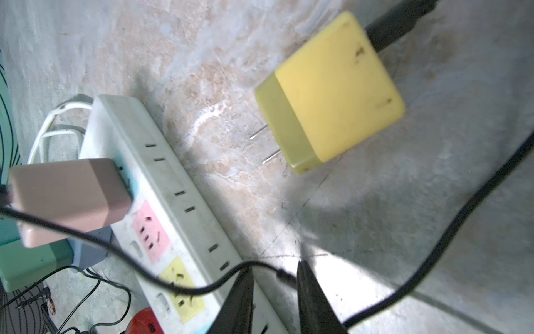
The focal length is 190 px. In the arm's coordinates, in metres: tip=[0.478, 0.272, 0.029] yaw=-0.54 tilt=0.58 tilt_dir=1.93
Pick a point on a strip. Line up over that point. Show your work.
Strip: at (173, 188)
Where the gripper would land: (288, 250)
Gap right in the image ~ -0.077 m
Gap up in the image ~ 0.031 m
Image right, in the arm's axes = (cos(yaw), sin(yaw)) = (cos(-0.54), sin(-0.54)) = (0.858, -0.514)
Image up, in the arm's axes = (-sin(yaw), cos(yaw)) = (0.514, 0.858)
Move = gap right * image right + gap up * image up = -0.077 * (0.858, -0.514) + 0.031 * (0.514, 0.858) = (-0.050, 0.066) m
Goal = tip + move = (0.478, 0.272) + (-0.050, 0.066) = (0.428, 0.338) m
Length of the move = sqrt((-0.050)**2 + 0.066**2) = 0.083 m
Lined up to begin with (within 0.02 m)? 0.083 >= 0.02, so no
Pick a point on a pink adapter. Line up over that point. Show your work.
Pink adapter: at (69, 199)
Where the gripper would land: (288, 250)
Gap right in the image ~ -0.113 m
Gap up in the image ~ 0.029 m
Image right, in the arm's axes = (cos(yaw), sin(yaw)) = (cos(-0.54), sin(-0.54)) = (0.858, -0.514)
Image up, in the arm's axes = (-sin(yaw), cos(yaw)) = (0.514, 0.858)
Move = gap right * image right + gap up * image up = -0.113 * (0.858, -0.514) + 0.029 * (0.514, 0.858) = (-0.082, 0.083) m
Goal = tip + move = (0.478, 0.272) + (-0.082, 0.083) = (0.396, 0.355) m
Length of the move = sqrt((-0.082)**2 + 0.083**2) = 0.117 m
Lined up to begin with (within 0.02 m)? 0.117 >= 0.02, so no
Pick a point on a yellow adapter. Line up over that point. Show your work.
Yellow adapter: at (329, 92)
Where the gripper would land: (288, 250)
Gap right in the image ~ 0.027 m
Gap up in the image ~ 0.077 m
Image right, in the arm's axes = (cos(yaw), sin(yaw)) = (cos(-0.54), sin(-0.54)) = (0.858, -0.514)
Image up, in the arm's axes = (-sin(yaw), cos(yaw)) = (0.514, 0.858)
Move = gap right * image right + gap up * image up = 0.027 * (0.858, -0.514) + 0.077 * (0.514, 0.858) = (0.063, 0.052) m
Goal = tip + move = (0.478, 0.272) + (0.063, 0.052) = (0.541, 0.324) m
Length of the move = sqrt(0.063**2 + 0.052**2) = 0.082 m
Lined up to begin with (within 0.02 m)? 0.082 >= 0.02, so no
